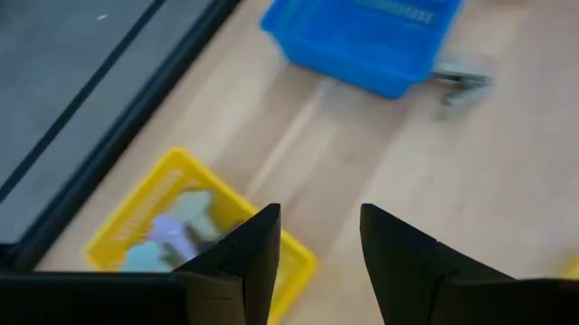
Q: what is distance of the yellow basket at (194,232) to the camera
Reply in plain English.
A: That's 23.9cm.
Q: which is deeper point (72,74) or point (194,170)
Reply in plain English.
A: Farther: point (72,74)
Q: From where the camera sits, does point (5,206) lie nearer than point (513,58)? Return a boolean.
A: false
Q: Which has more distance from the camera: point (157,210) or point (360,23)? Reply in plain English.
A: Point (360,23) is the more distant one.
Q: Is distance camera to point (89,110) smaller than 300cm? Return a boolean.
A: true
